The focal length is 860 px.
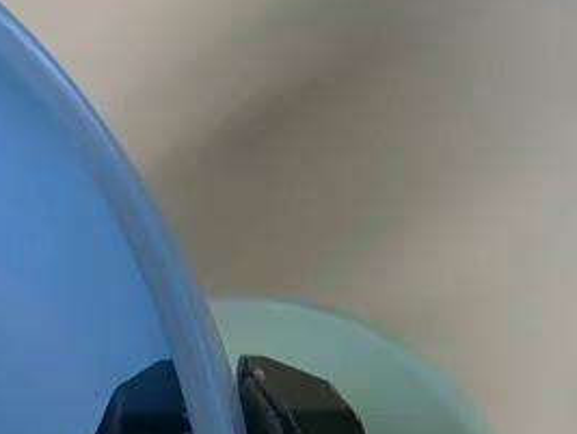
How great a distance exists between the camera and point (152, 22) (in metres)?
0.316

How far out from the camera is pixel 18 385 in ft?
0.334

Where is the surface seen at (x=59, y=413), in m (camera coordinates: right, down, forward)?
(-0.028, 0.024, 0.100)

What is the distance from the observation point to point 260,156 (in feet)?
0.885

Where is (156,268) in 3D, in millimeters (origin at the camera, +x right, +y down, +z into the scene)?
(-11, 4, 69)

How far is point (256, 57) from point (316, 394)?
0.751ft

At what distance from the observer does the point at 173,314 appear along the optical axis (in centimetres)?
6.9

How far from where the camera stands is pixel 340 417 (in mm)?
76

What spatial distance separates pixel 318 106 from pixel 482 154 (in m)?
0.052

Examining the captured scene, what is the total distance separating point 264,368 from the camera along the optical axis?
8.2cm

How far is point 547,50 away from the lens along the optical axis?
0.281 m

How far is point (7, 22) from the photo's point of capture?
7.1 cm

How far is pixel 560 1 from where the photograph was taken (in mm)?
293

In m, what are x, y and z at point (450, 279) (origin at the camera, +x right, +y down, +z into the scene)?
(0.041, 0.017, 0.233)

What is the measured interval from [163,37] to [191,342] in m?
0.256
